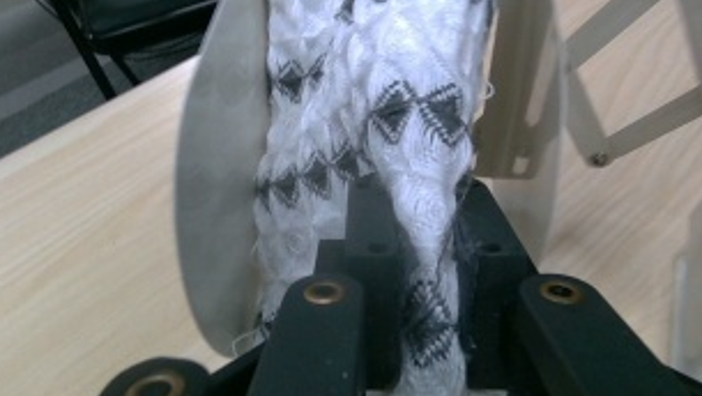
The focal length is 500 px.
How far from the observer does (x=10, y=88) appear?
56.57 inches

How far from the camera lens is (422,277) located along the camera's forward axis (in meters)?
0.082

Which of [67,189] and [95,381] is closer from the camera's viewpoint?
[95,381]

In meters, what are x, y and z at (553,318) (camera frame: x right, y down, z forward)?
(0.026, 0.016, 0.064)

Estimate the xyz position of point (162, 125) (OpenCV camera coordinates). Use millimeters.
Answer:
(-128, -50, 342)

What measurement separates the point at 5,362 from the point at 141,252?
0.080 m

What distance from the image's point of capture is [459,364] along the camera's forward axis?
0.263 ft

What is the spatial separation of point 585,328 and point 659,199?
0.842ft

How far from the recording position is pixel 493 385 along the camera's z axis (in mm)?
81

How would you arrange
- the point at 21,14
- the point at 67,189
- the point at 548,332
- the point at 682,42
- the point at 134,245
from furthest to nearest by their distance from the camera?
1. the point at 21,14
2. the point at 682,42
3. the point at 67,189
4. the point at 134,245
5. the point at 548,332

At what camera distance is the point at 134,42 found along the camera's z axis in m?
0.874

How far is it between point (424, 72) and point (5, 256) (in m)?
0.297

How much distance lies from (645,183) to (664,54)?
0.403 ft

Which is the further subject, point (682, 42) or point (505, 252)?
point (682, 42)

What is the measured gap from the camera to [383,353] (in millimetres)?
78

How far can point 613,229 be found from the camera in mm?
266

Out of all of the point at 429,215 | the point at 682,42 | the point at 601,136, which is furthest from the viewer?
the point at 682,42

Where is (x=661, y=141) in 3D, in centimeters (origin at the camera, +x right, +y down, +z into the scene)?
(19.1, -3.5, 29.8)

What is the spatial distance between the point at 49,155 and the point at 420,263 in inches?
13.02

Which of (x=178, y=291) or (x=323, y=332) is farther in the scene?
(x=178, y=291)

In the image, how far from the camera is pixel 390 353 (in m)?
0.078

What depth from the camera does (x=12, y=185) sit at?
1.056 ft

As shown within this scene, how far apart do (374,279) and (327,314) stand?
0.013 metres
